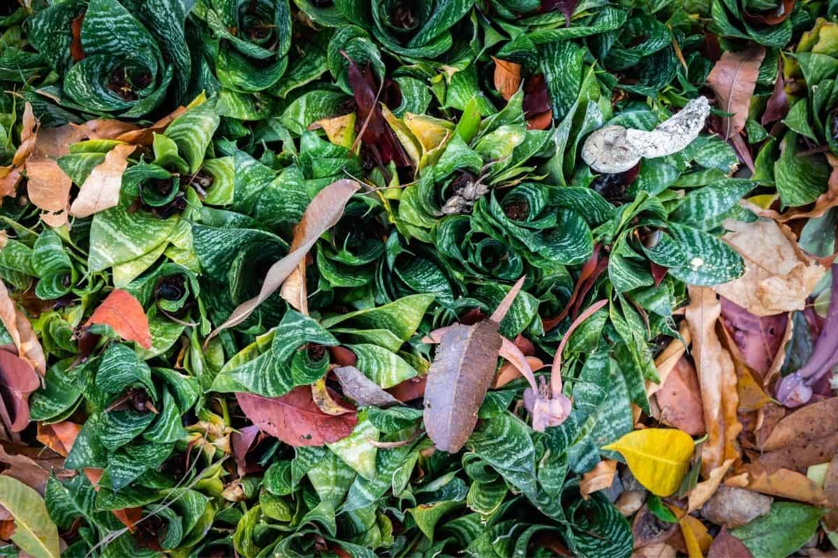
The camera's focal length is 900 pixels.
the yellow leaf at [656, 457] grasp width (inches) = 2
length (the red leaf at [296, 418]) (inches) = 4
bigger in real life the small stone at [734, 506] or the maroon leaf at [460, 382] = maroon leaf
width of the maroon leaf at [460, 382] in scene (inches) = 2
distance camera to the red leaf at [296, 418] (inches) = 27
